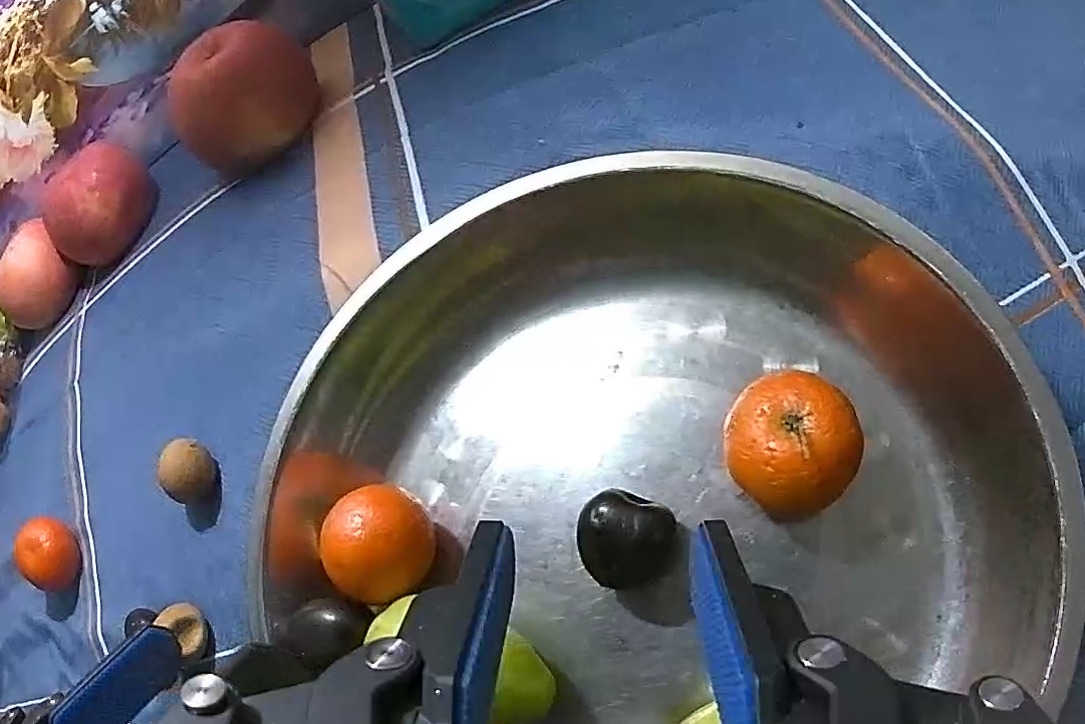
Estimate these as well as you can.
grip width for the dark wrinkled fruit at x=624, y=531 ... 2.6 cm
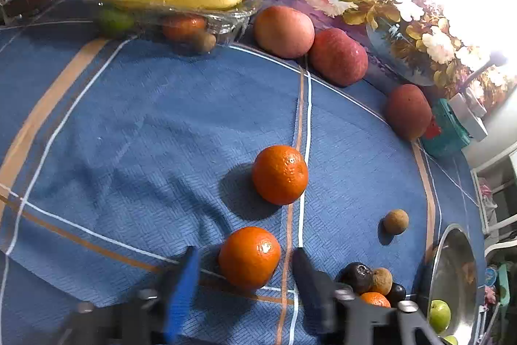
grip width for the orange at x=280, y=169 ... 3.6 cm
